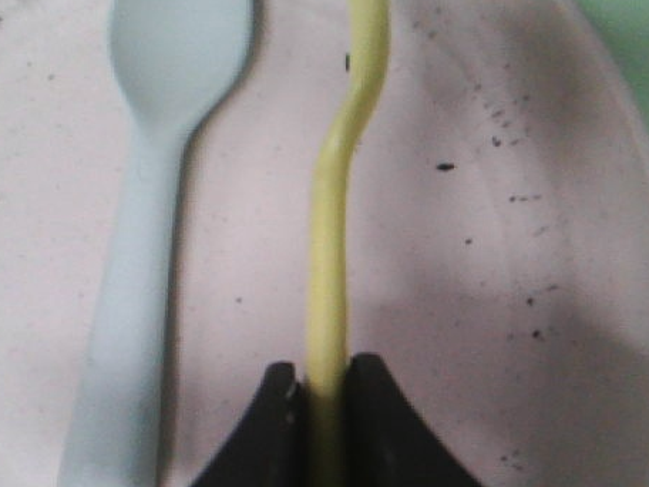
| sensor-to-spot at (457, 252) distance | 162 millimeters |
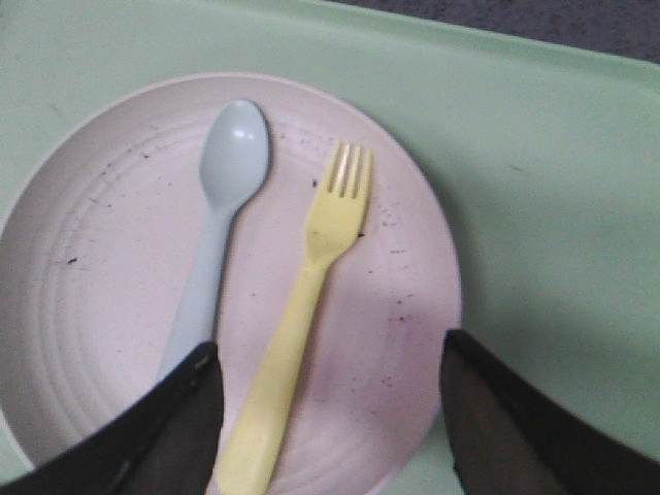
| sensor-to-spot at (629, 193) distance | 238 millimeters |
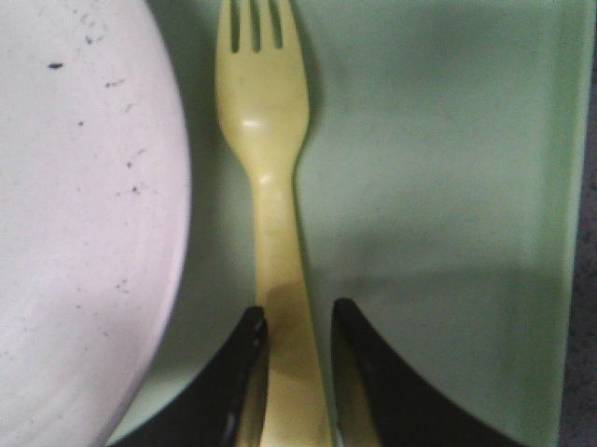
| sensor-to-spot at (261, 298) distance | 130 millimeters |
